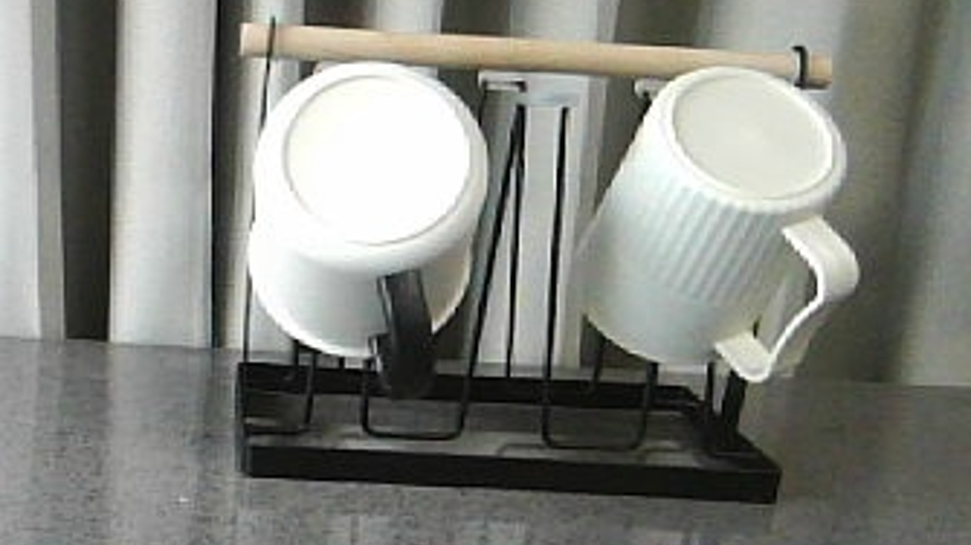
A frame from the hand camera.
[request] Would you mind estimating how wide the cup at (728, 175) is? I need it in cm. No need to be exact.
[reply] 10 cm.
